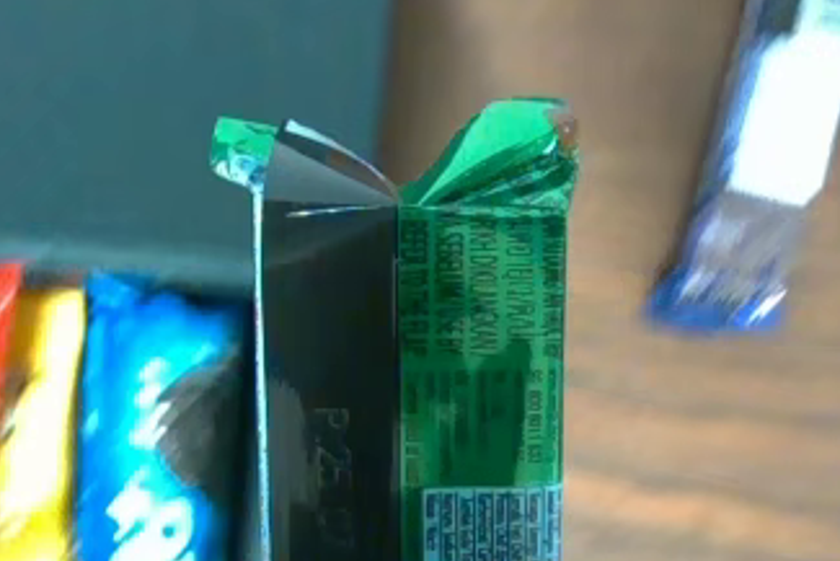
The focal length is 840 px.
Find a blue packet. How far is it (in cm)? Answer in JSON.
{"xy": [158, 448], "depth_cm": 23.3}
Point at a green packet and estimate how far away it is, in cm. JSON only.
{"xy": [412, 275], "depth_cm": 8.0}
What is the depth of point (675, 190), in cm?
26.3
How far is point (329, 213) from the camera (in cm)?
8.0
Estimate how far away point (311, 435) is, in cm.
8.2
